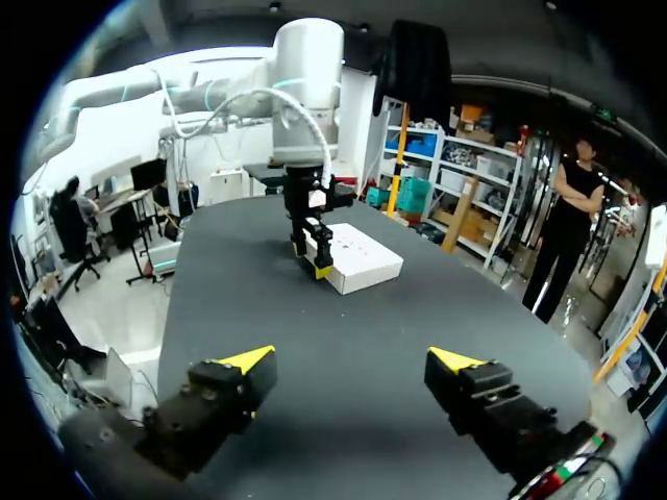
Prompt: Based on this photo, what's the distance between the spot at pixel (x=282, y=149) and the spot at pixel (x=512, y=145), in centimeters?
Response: 260 centimeters or so.

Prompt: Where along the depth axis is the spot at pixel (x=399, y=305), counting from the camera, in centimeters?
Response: Maybe 37 centimeters.

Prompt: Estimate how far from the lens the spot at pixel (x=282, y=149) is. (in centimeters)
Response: Somewhere near 26 centimeters.

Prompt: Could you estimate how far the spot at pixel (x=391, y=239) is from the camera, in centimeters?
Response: Its depth is about 62 centimeters.

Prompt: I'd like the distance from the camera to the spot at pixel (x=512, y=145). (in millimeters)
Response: Close to 1607 millimeters.

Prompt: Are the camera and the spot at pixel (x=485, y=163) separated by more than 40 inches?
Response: yes

